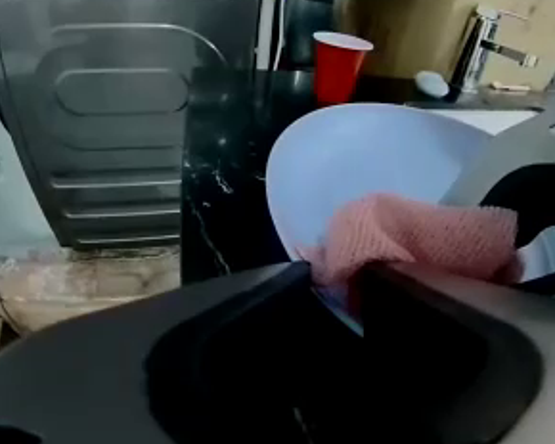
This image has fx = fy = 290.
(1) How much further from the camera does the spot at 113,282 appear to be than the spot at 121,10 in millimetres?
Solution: 391 millimeters.
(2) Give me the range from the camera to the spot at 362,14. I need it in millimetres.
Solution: 580 millimeters.
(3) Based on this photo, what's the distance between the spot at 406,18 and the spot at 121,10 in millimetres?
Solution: 547 millimeters.
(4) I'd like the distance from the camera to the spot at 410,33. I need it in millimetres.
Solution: 452 millimeters.
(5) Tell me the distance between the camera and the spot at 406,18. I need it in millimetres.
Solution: 444 millimeters.
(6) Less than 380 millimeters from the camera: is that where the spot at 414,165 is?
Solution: Yep.
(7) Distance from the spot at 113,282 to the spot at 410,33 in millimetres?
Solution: 933 millimeters.
